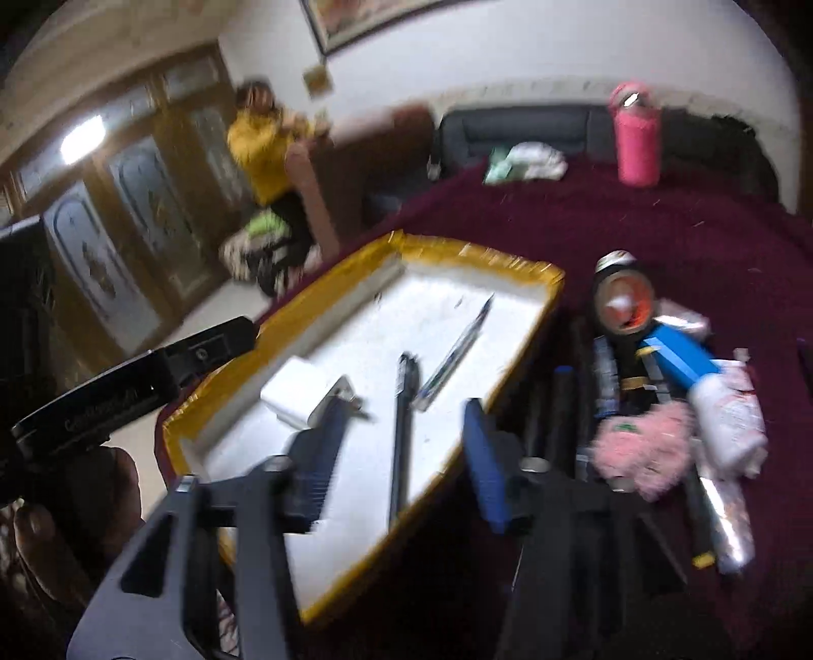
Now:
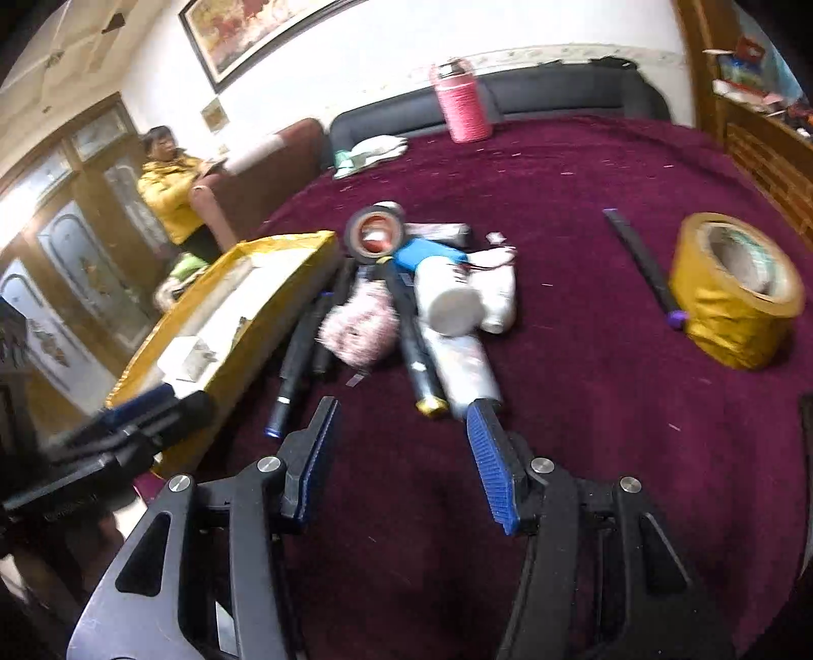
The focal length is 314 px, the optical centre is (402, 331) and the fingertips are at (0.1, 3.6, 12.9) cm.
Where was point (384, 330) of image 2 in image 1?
[680, 470]
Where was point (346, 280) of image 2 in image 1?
[584, 354]
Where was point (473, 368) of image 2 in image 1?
[746, 526]
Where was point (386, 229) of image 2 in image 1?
[634, 299]
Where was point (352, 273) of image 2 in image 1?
[587, 343]
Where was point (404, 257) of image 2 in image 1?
[671, 356]
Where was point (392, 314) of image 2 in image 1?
[689, 449]
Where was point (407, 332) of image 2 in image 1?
[689, 466]
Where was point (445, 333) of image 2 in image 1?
[723, 477]
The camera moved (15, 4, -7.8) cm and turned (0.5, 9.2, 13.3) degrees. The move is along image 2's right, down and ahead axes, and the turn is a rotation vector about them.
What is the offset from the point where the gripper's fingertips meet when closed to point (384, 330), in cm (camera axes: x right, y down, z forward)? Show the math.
Same point in image 1: (680, 470)
Lens distortion: too large to triangulate
Depth by eye ≈ 20.1 cm
Right of the camera = (x − centre x) × depth ÷ focal length = (384 − 402) × 20.1 ÷ 314 = -1.2 cm
Down from the camera = (y − centre y) × depth ÷ focal length = (330 − 331) × 20.1 ÷ 314 = -0.1 cm
Offset = (right, down, depth) − fingertips = (-1.2, -0.1, 20.1) − (0.1, 3.6, 12.9) = (-1.3, -3.7, 7.2) cm
Between the fingers? no
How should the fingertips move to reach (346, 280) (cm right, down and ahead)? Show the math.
Same point in image 1: (584, 354)
Lens distortion: too large to triangulate
Depth by eye ≈ 28.7 cm
Right of the camera ≈ -5.2 cm
Down from the camera ≈ -4.8 cm
Offset = (right, down, depth) − fingertips = (-5.2, -4.8, 28.7) − (0.1, 3.6, 12.9) = (-5.3, -8.4, 15.8) cm
Between the fingers? no
